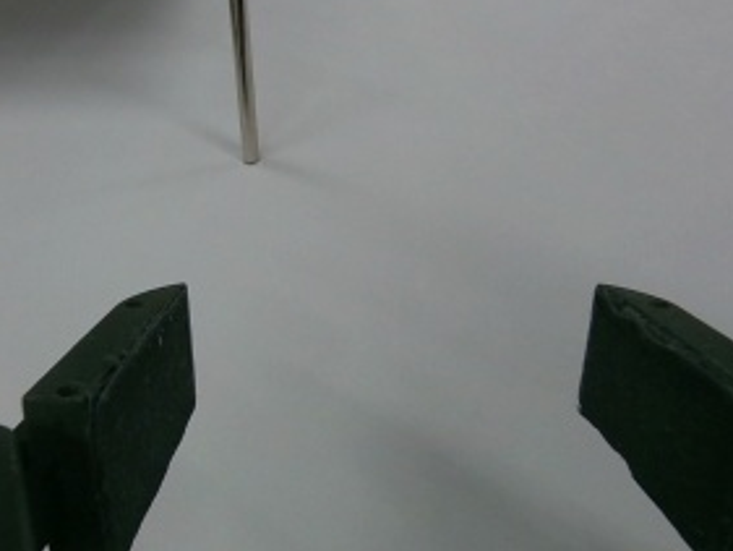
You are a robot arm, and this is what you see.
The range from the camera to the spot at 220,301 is 16.7 centimetres.
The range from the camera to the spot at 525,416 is 14.4 centimetres.
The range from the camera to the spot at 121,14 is 28.7 centimetres.
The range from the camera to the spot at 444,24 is 27.2 centimetres.
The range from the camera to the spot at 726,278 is 17.2 centimetres.
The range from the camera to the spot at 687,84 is 23.7 centimetres.
